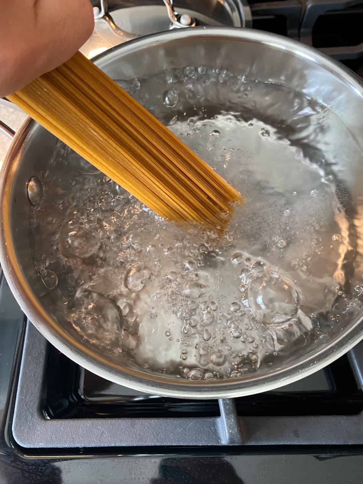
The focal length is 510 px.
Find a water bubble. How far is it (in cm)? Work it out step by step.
Pixel: (272, 297)
Endpoints: (256, 275), (288, 320)
Span in pixels = √((288 - 256)² + (320 - 275)²) = 55 px
True span ≈ 3.9 cm
Distance = focal length · true span / span in pixels = 510 · 3.9 / 55 = 36.2 cm
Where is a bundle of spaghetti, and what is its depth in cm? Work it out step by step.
Pixel: (127, 143)
Endpoints: (36, 79), (228, 219)
Span in pixels = √((228 - 36)² + (219 - 79)²) = 238 px
True span ≈ 14.6 cm
Distance = focal length · true span / span in pixels = 510 · 14.6 / 238 = 31.3 cm
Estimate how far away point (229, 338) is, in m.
0.344
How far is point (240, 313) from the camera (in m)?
0.352
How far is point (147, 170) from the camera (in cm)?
32.3
